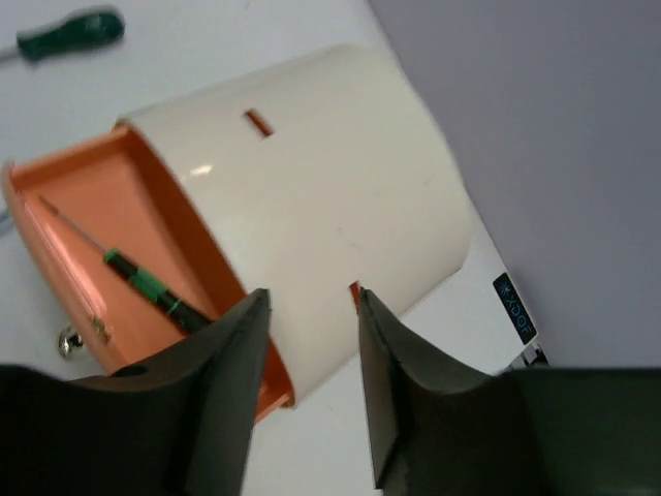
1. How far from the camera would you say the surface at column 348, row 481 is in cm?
I'd say 47.4 centimeters.
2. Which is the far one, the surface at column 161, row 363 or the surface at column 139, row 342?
The surface at column 139, row 342 is farther.
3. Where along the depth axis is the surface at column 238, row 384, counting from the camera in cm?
The camera is 9.5 centimeters from the surface at column 238, row 384.
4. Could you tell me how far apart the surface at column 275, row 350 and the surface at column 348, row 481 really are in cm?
Around 34.0 centimeters, point to point.
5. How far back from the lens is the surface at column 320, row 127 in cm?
Its depth is about 23.5 centimeters.
